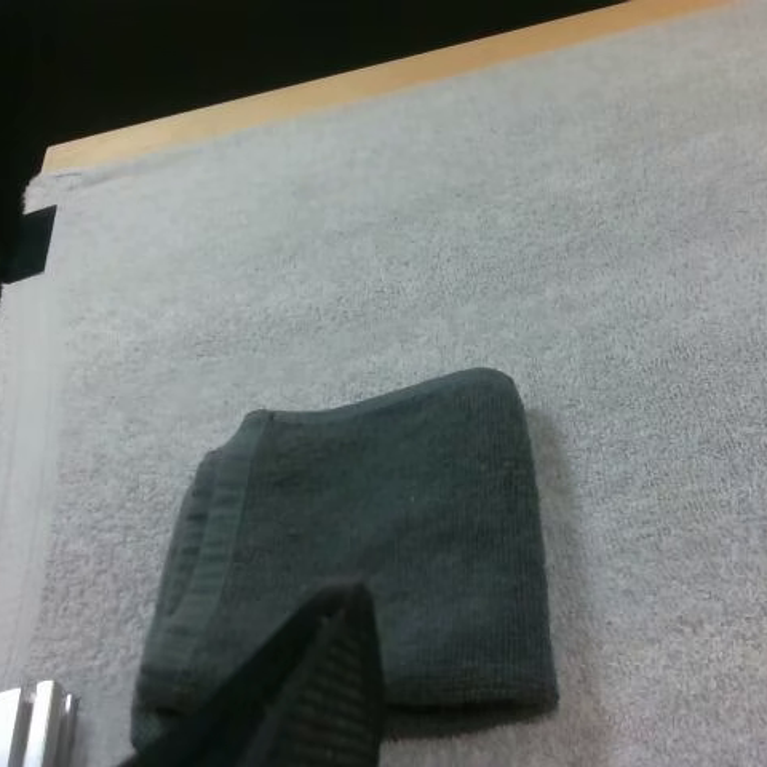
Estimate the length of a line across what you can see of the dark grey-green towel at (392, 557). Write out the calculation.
Physical size: about 12.3 cm
Endpoints: (162, 581), (541, 543)
Apparent size = sqrt((541 - 162)^2 + (581 - 543)^2) = 381 px
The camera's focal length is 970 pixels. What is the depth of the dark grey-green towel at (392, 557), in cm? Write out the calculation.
Distance = focal length * physical size / apparent size = 970 * 12.3 / 381 = 31.3 cm
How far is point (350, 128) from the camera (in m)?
0.53
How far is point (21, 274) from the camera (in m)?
0.49
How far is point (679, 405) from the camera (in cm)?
34.4
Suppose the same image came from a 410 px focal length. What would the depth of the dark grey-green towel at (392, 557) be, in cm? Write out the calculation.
Distance = focal length * physical size / apparent size = 410 * 12.3 / 381 = 13.2 cm
